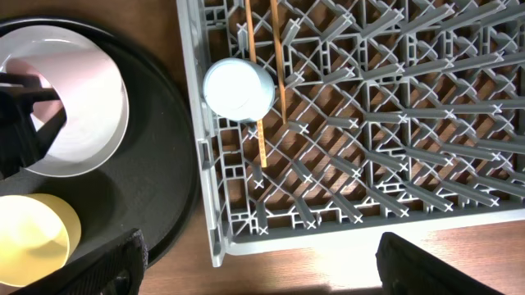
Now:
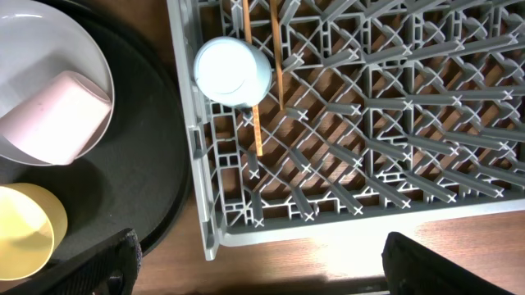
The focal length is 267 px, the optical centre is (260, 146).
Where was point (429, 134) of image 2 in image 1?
[427, 146]
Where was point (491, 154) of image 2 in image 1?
[488, 165]
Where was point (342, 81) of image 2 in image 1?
[341, 96]
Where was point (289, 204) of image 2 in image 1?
[293, 214]
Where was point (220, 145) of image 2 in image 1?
[226, 157]
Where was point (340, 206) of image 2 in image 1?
[341, 216]
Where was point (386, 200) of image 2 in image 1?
[387, 210]
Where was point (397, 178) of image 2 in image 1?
[396, 188]
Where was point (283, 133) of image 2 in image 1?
[286, 146]
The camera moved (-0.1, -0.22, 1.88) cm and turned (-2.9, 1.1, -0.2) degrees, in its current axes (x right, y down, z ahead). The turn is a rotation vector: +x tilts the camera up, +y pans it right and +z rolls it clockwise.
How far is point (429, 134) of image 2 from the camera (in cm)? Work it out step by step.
Match in image 1: (427, 146)
Lens distortion: small
Without the rotation = (427, 146) rotated by (2.9, -1.1, 0.2) degrees = (420, 133)
Parallax in x = 420 - 429 = -9 px, too small to triangulate
Depth ≈ 35.7 cm
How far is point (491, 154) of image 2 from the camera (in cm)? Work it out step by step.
Match in image 1: (488, 165)
Lens distortion: small
Without the rotation = (488, 165) rotated by (2.9, -1.1, 0.2) degrees = (479, 152)
Parallax in x = 479 - 491 = -12 px
Pixels from centre = 479 - 260 = 219 px
Depth = (focal length * move right - pixels from centre * move ahead) / parallax = (267 * (-0.1) - 219 * 1.88) / (-12) = (-26.7 - 411.72) / (-12) = -438.42 / (-12) = 36.5 cm
